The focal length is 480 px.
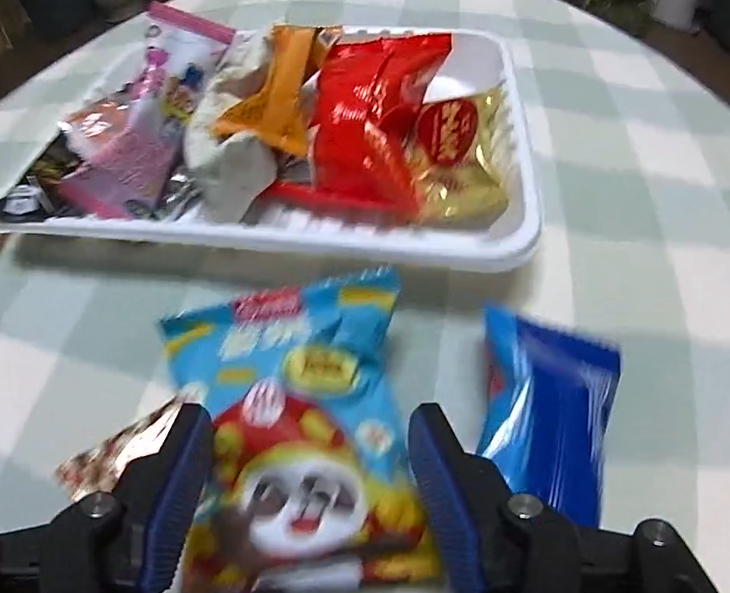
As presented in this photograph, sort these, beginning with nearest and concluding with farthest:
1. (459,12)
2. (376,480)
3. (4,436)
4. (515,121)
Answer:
1. (376,480)
2. (4,436)
3. (515,121)
4. (459,12)

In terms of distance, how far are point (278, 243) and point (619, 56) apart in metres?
0.324

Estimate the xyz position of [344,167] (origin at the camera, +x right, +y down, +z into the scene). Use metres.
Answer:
(-0.008, -0.055, 0.198)

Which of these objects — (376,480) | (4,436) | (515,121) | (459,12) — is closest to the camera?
(376,480)

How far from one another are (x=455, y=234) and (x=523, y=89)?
0.482 ft

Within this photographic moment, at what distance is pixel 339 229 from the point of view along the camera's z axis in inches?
8.17

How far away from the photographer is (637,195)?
0.214m

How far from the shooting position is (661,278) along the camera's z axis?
0.599 ft

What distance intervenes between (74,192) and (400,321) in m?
0.160

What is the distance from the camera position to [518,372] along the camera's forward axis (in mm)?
135

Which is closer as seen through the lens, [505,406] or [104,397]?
[505,406]

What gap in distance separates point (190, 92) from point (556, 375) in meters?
0.200

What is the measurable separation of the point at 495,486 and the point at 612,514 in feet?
0.273

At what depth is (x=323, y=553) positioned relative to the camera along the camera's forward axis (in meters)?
0.110

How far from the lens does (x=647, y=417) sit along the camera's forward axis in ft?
0.485

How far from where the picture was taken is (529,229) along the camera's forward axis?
0.164 meters

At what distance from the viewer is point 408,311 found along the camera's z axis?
18.2 cm

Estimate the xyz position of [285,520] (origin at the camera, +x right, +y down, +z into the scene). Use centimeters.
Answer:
(-1.9, 5.8, 11.3)

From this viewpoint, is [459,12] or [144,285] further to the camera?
[459,12]

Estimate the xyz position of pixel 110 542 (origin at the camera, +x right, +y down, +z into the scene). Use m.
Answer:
(-0.041, 0.042, 0.064)

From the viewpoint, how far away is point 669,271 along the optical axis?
0.603 ft

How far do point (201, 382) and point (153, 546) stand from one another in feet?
0.227

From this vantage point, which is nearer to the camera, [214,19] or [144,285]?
[144,285]
